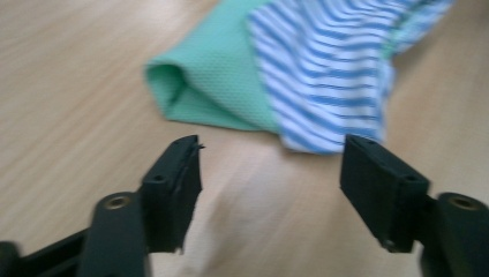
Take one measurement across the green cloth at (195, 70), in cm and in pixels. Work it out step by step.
True size: about 6.8 cm
Edge pixels: (145, 75), (255, 66)
Size in pixels = sqrt((255 - 145)^2 + (75 - 66)^2) = 110 px
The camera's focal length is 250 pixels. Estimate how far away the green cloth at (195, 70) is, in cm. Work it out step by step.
Depth = focal length * true size / size in pixels = 250 * 6.8 / 110 = 15.5 cm
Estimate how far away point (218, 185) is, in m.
0.143
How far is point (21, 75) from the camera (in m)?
0.184
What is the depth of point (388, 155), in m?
0.082
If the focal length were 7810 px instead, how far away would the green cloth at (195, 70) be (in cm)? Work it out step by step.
Depth = focal length * true size / size in pixels = 7810 * 6.8 / 110 = 482.8 cm
